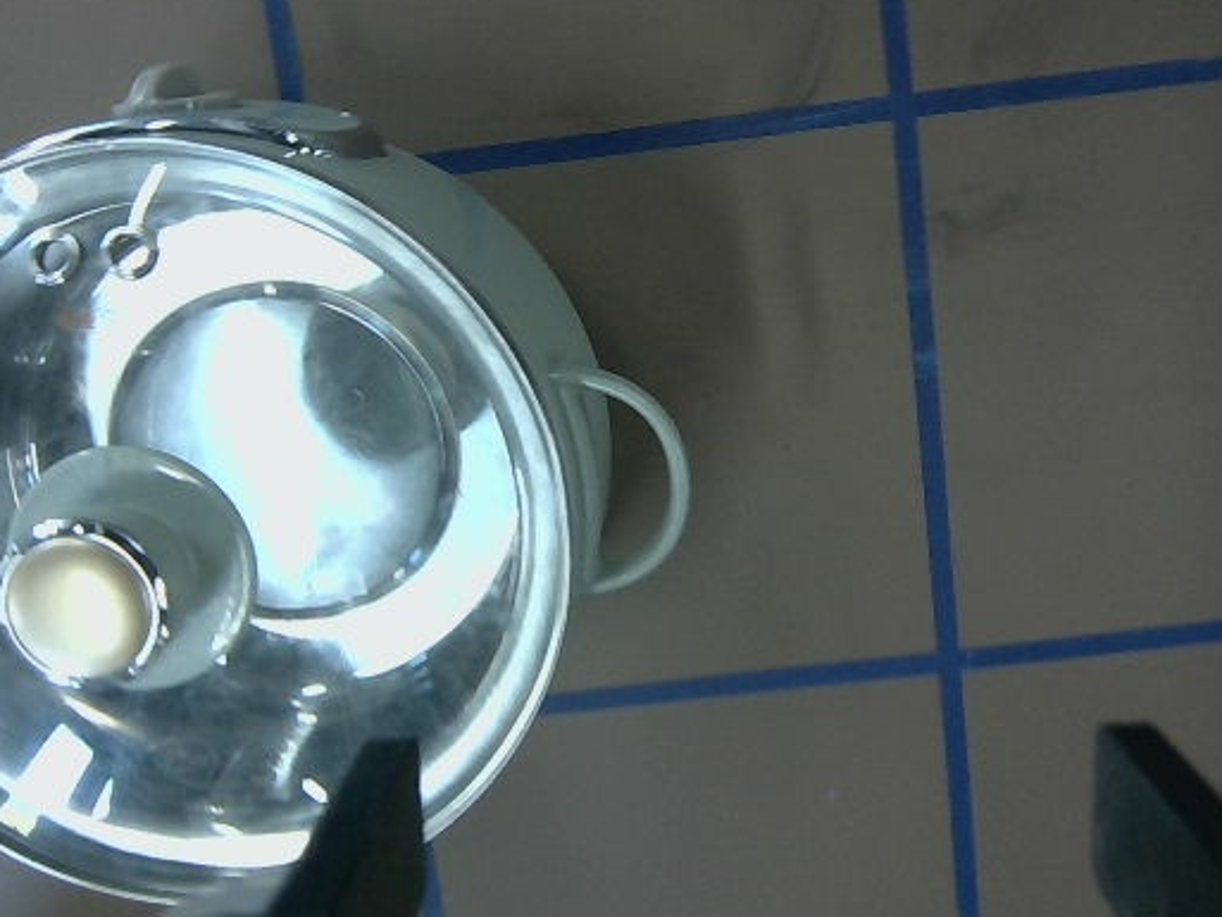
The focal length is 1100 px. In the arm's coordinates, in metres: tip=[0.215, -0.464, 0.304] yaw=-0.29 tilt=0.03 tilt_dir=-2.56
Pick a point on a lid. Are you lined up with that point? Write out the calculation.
Lid: pixel (237, 522)
Spot straight below the gripper: (714, 397)
Offset right in the image ≈ -0.136 m
Offset up in the image ≈ -0.006 m
Image right, in the arm's axes = (cos(yaw), sin(yaw)) = (cos(-0.29), sin(-0.29)) = (0.958, -0.286)
Image up, in the arm's axes = (-sin(yaw), cos(yaw)) = (0.286, 0.958)
Move = offset right * image right + offset up * image up = -0.136 * (0.958, -0.286) + (-0.006) * (0.286, 0.958) = (-0.132, 0.033) m
New position = tip + move = (0.215, -0.464) + (-0.132, 0.033) = (0.083, -0.431) m
Distance to move = sqrt((-0.132)^2 + 0.033^2) = 0.136 m
Lined up (within 0.02 m)? 0.136 >= 0.02, so no
